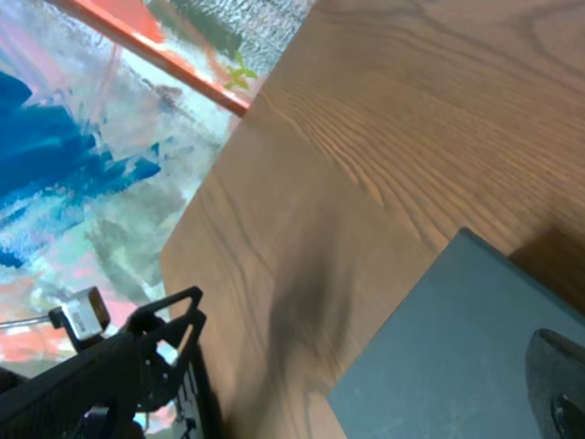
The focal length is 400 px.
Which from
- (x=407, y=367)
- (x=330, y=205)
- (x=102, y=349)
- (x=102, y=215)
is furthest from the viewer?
(x=102, y=215)

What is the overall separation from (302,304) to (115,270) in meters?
0.656

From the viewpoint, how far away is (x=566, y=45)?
1.159 ft

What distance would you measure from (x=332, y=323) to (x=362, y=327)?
0.049 meters

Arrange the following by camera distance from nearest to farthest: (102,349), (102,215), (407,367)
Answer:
1. (102,349)
2. (407,367)
3. (102,215)

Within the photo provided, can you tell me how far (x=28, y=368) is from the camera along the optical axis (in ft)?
3.413

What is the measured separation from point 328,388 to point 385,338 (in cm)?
16.8

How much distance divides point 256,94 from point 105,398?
2.840 ft

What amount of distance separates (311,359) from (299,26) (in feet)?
2.292

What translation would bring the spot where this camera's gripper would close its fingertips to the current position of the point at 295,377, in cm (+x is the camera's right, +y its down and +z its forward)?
(-0.4, 15.8, 38.9)

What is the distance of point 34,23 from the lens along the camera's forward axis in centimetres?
71.4

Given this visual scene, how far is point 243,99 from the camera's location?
897mm

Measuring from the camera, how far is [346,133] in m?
0.572

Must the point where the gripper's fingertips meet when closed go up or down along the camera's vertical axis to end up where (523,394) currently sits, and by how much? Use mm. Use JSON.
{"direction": "down", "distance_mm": 67}

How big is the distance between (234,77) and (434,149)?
0.564 m

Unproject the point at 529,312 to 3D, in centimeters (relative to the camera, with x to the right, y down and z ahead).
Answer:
(14.4, 5.7, 22.8)

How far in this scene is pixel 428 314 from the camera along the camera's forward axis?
0.281 m

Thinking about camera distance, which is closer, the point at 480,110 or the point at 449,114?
the point at 480,110

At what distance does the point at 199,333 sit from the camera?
0.405 meters

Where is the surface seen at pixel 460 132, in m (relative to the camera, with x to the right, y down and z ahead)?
(0.183, -0.095, 0.416)

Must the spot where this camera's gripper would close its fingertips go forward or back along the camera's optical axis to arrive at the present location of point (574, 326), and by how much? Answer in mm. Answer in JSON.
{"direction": "forward", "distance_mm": 113}

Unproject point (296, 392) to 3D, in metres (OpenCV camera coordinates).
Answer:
(0.006, 0.206, 0.474)

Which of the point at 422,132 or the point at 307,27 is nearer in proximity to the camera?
the point at 422,132

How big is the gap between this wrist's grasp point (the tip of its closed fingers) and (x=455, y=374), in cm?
19.7

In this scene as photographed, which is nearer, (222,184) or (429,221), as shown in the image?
(429,221)

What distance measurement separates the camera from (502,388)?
0.740 ft

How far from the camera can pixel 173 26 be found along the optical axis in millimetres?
783
